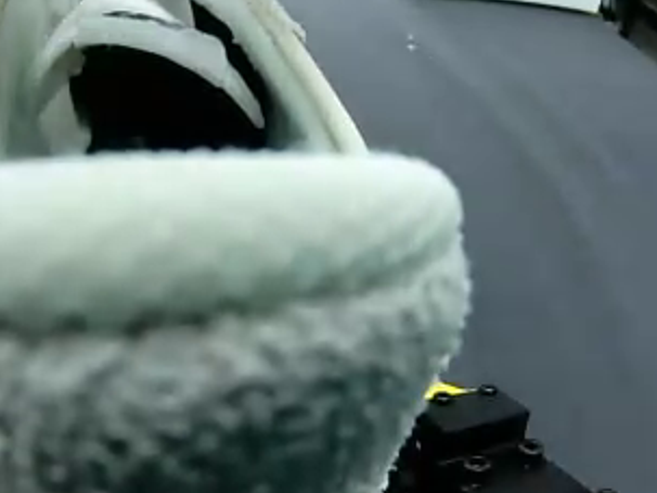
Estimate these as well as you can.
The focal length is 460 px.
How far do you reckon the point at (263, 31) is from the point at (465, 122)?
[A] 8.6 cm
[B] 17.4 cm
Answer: [B]
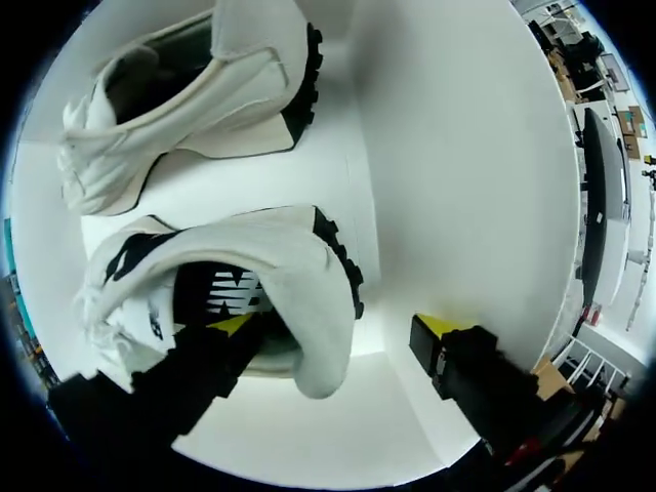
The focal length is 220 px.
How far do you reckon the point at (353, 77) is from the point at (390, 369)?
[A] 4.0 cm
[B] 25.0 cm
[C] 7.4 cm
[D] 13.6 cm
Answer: [B]
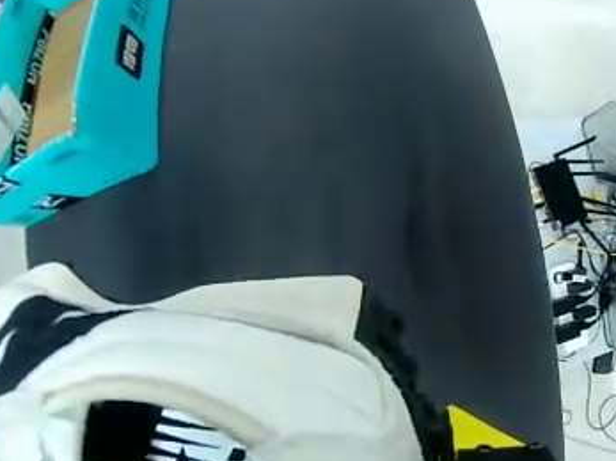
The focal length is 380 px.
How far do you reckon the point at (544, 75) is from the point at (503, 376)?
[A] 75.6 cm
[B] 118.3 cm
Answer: [B]
